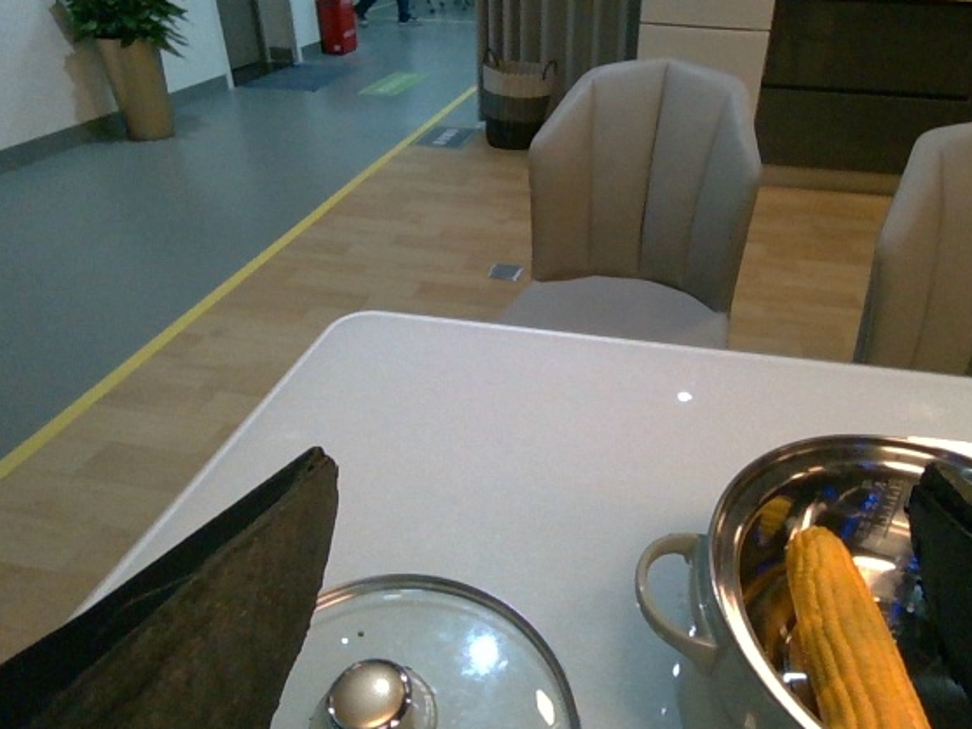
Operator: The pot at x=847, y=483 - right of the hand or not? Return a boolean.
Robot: True
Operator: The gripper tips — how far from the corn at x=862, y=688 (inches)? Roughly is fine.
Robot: Around 11 inches
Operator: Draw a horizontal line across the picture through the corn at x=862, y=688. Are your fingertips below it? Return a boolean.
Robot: False
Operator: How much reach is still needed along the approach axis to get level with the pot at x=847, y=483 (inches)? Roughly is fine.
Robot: Around 10 inches
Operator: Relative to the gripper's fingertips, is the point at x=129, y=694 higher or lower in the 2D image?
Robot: Lower
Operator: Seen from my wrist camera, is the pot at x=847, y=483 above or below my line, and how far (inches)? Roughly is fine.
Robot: Down: 9 inches
